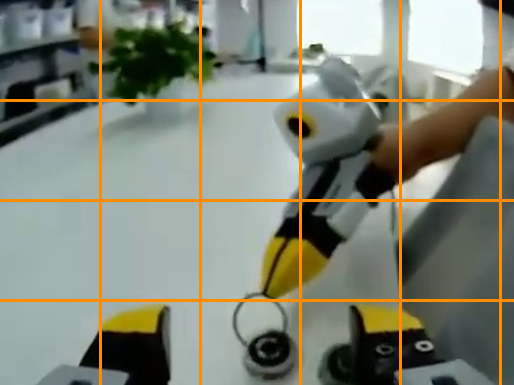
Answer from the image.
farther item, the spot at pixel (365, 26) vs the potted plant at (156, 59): The spot at pixel (365, 26)
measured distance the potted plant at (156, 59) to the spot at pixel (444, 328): 2.7 ft
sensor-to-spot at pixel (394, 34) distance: 12.6 ft
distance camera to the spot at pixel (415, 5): 11.3 ft
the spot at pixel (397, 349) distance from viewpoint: 0.2 ft
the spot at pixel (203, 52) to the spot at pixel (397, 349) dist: 2.7 ft
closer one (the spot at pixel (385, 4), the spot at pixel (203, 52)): The spot at pixel (203, 52)
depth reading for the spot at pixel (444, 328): 0.6 ft
